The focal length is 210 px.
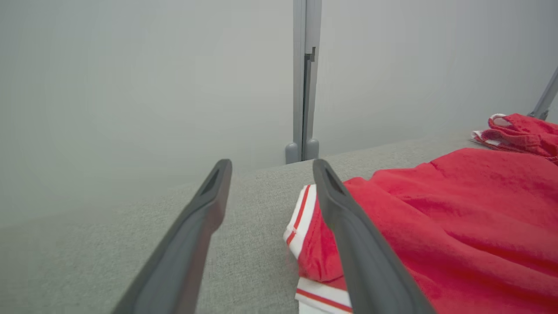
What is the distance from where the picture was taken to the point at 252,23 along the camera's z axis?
467mm

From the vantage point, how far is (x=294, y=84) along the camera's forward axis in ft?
1.855

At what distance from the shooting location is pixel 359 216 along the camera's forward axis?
0.072 metres

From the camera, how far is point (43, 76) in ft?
1.354

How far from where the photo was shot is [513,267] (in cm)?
15.3

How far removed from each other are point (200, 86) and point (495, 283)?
0.556 meters

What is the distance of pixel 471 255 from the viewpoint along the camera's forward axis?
0.519 feet

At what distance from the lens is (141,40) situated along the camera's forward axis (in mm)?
430

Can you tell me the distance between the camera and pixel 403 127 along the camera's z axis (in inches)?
29.45

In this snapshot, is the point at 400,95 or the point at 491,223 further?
the point at 400,95

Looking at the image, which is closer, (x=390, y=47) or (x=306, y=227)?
(x=306, y=227)

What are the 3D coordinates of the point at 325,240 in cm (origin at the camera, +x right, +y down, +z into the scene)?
(3.9, 7.7, 18.0)

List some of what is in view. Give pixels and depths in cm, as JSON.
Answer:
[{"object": "garment", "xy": [436, 209], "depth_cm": 21.0}]

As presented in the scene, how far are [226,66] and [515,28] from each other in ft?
3.051

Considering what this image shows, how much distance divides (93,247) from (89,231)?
38 millimetres

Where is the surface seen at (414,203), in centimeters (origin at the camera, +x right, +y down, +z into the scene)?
(13.9, 5.5, 21.8)

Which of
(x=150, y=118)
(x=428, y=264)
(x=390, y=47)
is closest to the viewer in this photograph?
(x=428, y=264)

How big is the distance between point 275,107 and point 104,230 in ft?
1.442
